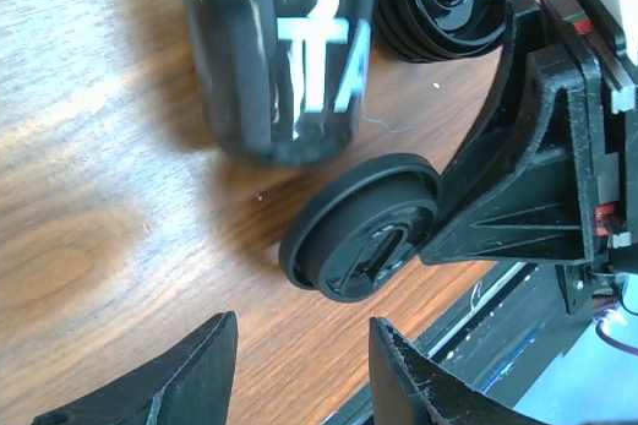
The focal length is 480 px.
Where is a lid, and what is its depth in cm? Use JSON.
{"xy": [353, 236], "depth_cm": 20.6}
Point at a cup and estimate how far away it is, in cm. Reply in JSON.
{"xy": [279, 14], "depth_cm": 16.3}
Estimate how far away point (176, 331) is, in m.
0.24
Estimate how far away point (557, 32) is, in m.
0.17
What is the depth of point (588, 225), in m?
0.20
